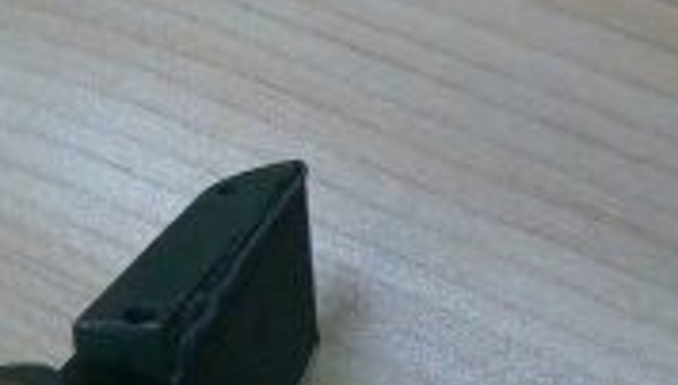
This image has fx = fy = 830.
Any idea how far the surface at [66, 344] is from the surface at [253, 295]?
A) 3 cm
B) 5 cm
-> B
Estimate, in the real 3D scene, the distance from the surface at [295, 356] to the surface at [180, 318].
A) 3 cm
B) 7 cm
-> A
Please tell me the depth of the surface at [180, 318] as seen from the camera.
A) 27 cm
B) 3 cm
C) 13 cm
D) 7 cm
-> D
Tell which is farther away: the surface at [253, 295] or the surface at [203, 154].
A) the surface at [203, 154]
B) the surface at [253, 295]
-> A
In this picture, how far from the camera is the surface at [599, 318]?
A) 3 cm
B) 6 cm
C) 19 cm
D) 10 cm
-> D
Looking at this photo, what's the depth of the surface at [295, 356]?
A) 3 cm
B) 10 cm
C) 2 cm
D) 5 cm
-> B
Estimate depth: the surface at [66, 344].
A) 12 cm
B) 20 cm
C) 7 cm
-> A
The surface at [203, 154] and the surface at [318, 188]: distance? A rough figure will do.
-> 2 cm
